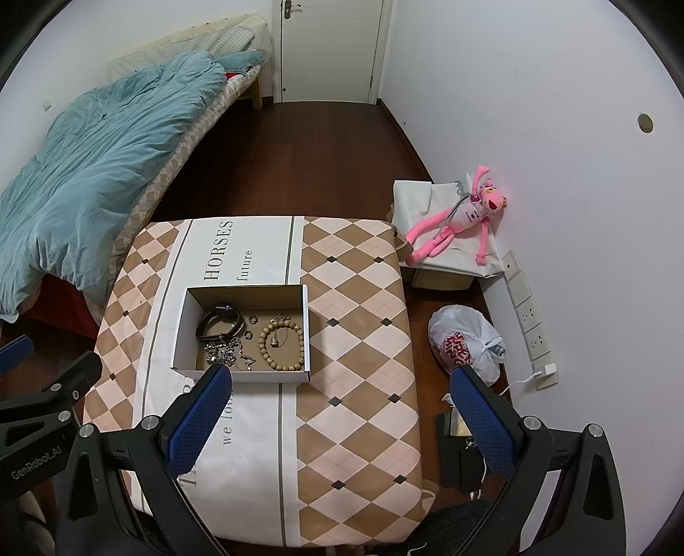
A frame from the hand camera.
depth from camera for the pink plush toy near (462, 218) 808 mm
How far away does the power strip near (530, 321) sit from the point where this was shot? 634 mm
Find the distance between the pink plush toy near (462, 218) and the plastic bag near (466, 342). 419 mm
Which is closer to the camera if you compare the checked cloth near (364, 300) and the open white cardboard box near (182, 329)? the open white cardboard box
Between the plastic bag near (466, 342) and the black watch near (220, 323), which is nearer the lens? the black watch
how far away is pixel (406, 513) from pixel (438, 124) 1455 mm
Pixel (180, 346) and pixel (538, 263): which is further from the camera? pixel (538, 263)
